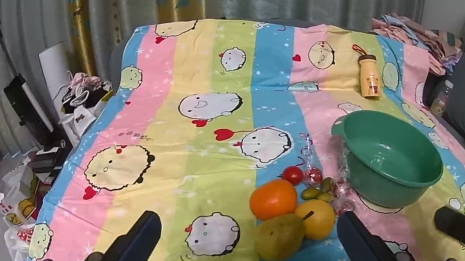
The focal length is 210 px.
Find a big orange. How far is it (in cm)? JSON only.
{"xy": [274, 198], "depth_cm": 25.9}
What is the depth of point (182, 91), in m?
0.593
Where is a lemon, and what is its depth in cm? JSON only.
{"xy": [318, 225], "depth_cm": 23.7}
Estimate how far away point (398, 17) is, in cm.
62.2
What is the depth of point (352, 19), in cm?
94.3
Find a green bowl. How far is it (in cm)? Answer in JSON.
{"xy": [392, 161], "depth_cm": 36.7}
